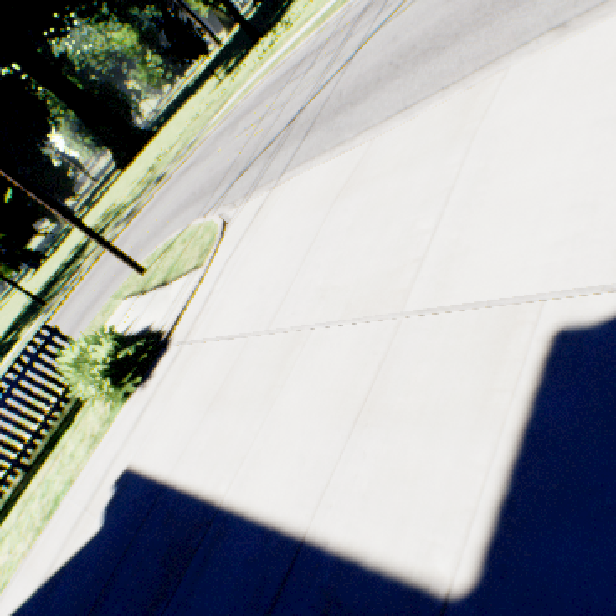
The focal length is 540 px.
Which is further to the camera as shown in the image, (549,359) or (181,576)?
(181,576)

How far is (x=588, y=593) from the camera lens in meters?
2.11

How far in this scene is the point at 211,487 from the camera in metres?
4.86

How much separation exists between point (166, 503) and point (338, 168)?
4.96m

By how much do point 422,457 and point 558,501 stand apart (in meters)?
0.93

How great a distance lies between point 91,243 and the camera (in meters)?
30.0

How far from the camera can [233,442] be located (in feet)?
16.7

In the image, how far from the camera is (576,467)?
2483mm

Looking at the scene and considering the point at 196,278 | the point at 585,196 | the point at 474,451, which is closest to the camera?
the point at 474,451

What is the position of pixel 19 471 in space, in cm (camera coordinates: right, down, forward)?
(-528, 303, 1007)

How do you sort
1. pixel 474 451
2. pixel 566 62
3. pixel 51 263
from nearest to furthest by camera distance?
pixel 474 451, pixel 566 62, pixel 51 263

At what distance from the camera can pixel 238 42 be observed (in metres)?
47.9

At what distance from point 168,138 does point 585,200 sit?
37.3 meters

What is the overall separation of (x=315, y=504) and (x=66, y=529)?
461cm

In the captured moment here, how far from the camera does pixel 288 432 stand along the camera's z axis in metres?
4.51

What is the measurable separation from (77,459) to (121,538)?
3118 mm

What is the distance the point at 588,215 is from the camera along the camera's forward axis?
11.4ft

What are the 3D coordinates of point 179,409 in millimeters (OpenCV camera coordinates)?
(-1536, 1245, 6557)

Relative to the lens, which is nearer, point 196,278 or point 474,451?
point 474,451

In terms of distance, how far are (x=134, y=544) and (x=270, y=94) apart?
14.5 meters

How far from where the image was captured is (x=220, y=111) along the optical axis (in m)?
23.3

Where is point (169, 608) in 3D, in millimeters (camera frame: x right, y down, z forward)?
(-1080, 2377, 4183)

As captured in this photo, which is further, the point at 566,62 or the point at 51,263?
the point at 51,263
